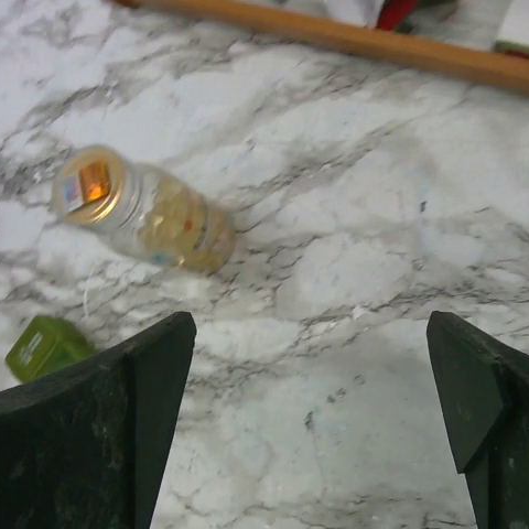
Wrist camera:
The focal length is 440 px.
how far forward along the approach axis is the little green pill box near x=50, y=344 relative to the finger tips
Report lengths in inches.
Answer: 2.2 inches.
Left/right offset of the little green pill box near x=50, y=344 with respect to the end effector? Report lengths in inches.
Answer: Left 6.6 inches.
